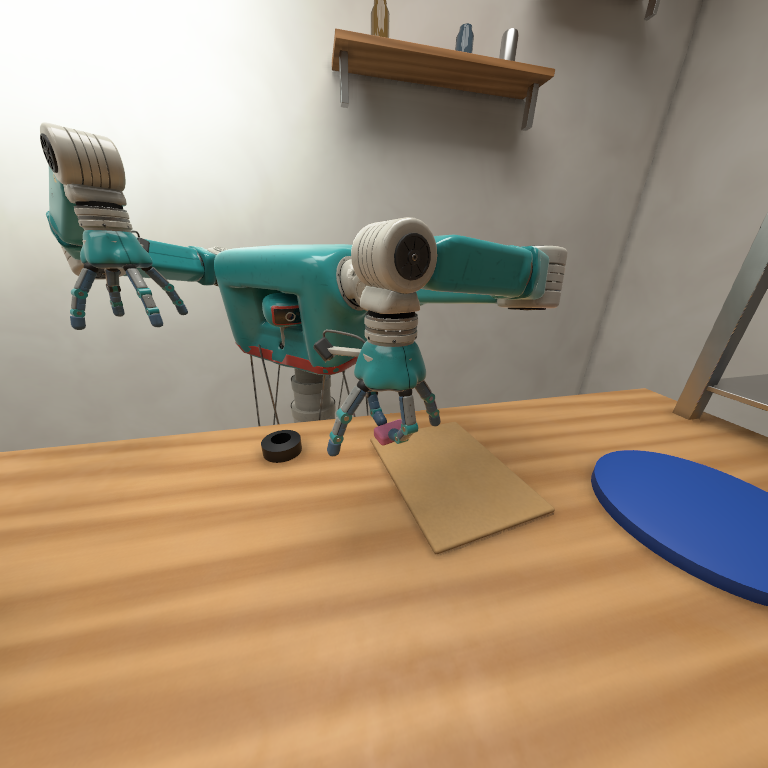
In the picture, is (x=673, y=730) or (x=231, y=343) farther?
(x=231, y=343)

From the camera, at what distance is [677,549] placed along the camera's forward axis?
1.150ft

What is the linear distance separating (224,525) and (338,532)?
0.156 meters

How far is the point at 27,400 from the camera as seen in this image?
4.643ft

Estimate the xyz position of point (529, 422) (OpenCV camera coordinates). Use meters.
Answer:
(0.329, 0.087, 0.657)

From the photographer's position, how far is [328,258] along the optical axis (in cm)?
62.2

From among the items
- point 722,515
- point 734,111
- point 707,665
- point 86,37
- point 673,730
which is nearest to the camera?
point 673,730

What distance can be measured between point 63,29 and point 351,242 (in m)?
1.164

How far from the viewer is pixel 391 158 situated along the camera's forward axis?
4.461 ft

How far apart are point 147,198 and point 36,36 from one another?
50.5 centimetres

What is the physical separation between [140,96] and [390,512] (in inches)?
67.80

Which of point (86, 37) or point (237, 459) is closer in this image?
point (237, 459)

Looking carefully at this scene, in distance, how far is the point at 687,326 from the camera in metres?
1.543

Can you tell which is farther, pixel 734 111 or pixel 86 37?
pixel 734 111

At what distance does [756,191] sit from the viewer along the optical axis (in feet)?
4.170

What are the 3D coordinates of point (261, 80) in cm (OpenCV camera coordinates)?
(-48.9, -121.1, 115.9)

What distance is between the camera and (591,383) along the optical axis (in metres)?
2.114

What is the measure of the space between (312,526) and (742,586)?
1.622 feet

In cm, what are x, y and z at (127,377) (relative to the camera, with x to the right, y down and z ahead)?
(-130.2, -3.3, 147.5)

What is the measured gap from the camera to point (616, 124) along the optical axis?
59.98 inches

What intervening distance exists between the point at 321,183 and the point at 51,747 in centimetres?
163.8

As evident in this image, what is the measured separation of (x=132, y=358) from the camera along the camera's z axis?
1446mm

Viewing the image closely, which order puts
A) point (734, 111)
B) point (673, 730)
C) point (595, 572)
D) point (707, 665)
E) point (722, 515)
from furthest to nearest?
point (734, 111) → point (722, 515) → point (595, 572) → point (707, 665) → point (673, 730)
